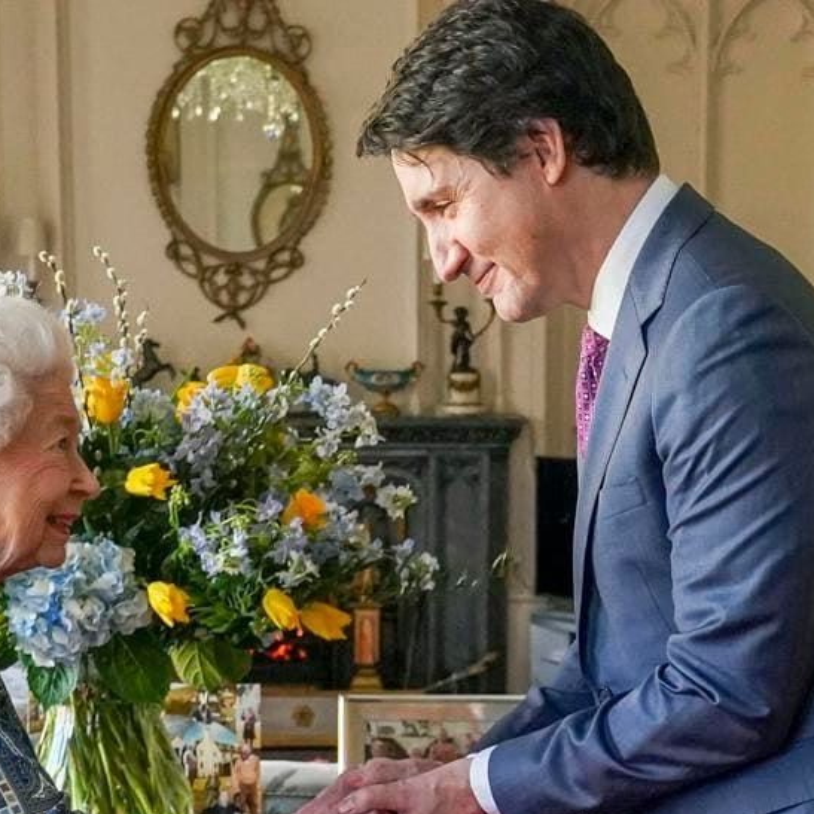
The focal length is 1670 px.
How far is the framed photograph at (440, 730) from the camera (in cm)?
245.7
